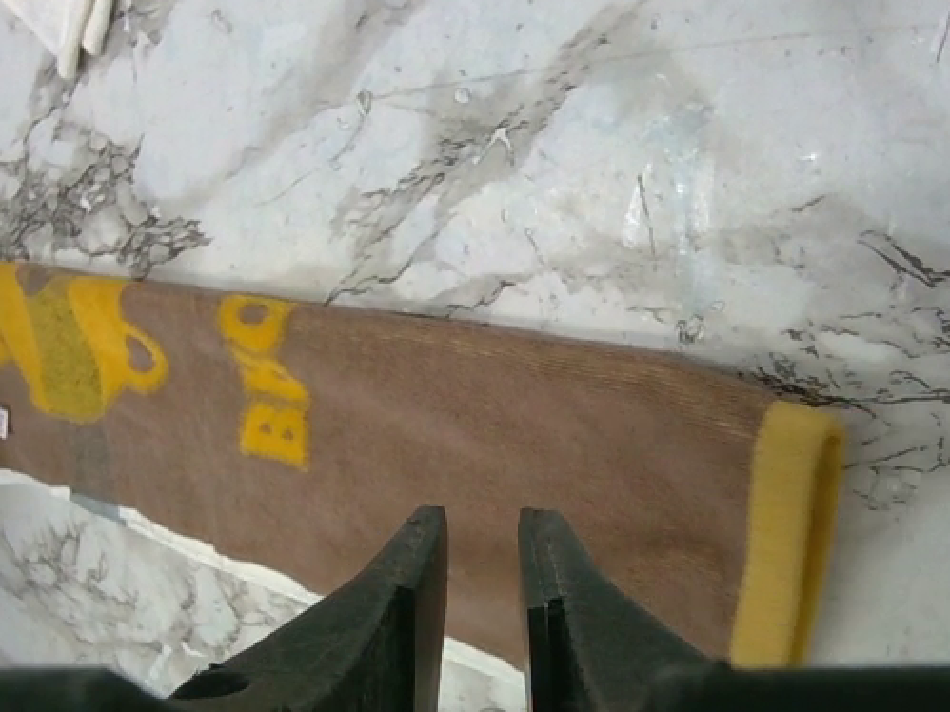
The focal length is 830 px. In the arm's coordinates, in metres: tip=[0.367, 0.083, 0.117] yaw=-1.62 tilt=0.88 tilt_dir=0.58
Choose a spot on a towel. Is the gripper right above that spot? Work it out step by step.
Towel: pixel (263, 417)
Going straight down, the gripper lands at: (694, 426)
Error right in the picture ≈ -0.186 m
Error up in the picture ≈ -0.018 m
Picture right, in the arm's axes = (cos(yaw), sin(yaw)) = (cos(-1.62), sin(-1.62)) = (-0.049, -0.999)
Picture up, in the arm's axes = (-sin(yaw), cos(yaw)) = (0.999, -0.049)
Move = error right × picture right + error up × picture up = -0.186 × (-0.049, -0.999) + (-0.018) × (0.999, -0.049) = (-0.009, 0.187) m
New position = tip + move = (0.367, 0.083) + (-0.009, 0.187) = (0.358, 0.270) m
Distance to move = √((-0.009)² + 0.187²) = 0.187 m
Lined up (within 0.02 m)? 0.187 ≥ 0.02, so no
